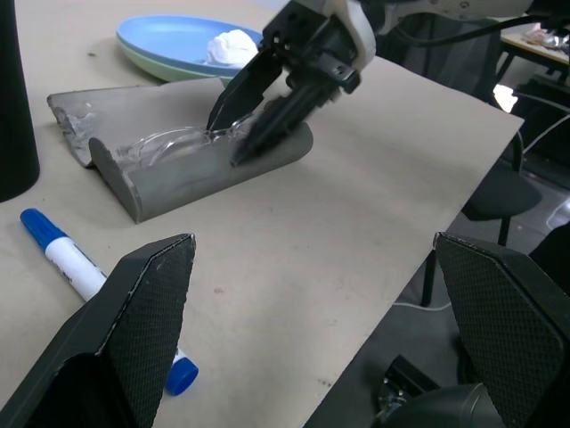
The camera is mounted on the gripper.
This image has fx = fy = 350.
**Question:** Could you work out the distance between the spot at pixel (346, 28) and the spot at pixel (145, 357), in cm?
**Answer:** Roughly 21.1cm.

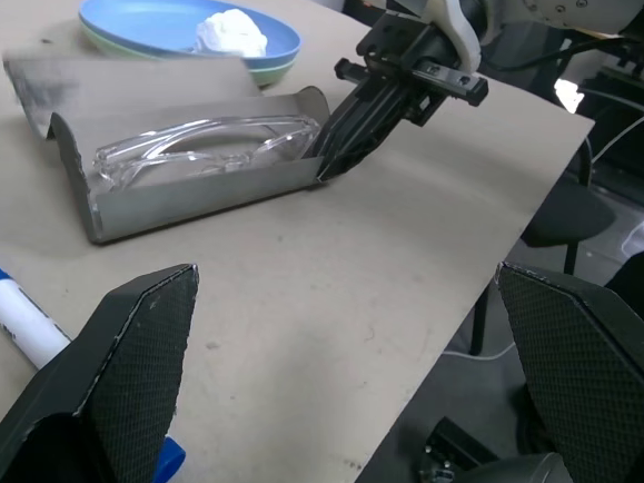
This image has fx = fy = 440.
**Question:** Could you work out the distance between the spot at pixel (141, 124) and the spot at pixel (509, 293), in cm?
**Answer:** Roughly 18.7cm.

